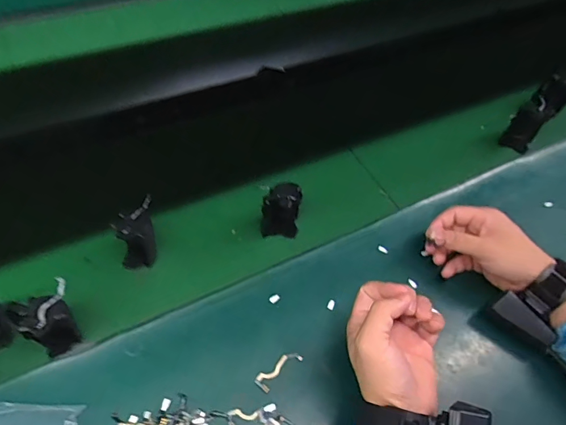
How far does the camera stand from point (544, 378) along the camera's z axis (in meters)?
0.464

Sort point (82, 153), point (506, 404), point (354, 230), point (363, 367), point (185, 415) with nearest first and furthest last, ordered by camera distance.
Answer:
point (363, 367)
point (185, 415)
point (506, 404)
point (354, 230)
point (82, 153)

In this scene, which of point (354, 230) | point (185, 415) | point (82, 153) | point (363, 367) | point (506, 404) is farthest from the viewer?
point (82, 153)

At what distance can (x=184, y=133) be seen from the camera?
2.286 ft

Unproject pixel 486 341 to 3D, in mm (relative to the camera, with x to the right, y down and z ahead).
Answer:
(231, 146, 487)

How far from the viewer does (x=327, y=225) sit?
1.809ft

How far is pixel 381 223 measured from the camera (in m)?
0.558

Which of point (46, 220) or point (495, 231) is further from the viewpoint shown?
point (46, 220)

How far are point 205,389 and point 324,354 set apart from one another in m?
0.128

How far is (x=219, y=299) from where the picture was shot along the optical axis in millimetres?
480

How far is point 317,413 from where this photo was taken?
423mm

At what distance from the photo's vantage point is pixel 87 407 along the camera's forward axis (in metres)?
0.404

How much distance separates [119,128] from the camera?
25.75 inches

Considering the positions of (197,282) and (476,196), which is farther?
(476,196)

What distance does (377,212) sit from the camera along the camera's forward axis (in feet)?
1.885

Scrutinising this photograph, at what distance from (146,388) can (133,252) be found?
16.1 centimetres

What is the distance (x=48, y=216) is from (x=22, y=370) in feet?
1.030

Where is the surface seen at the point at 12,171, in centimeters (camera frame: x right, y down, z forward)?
(-40.1, -6.0, 63.6)

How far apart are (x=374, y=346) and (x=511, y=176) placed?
0.381 metres

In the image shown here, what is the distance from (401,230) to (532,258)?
0.150m

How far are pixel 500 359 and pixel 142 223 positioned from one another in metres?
0.427

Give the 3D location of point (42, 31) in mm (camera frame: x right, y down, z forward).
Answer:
(-448, -336, 798)

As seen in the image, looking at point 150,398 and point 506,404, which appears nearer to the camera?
point 150,398
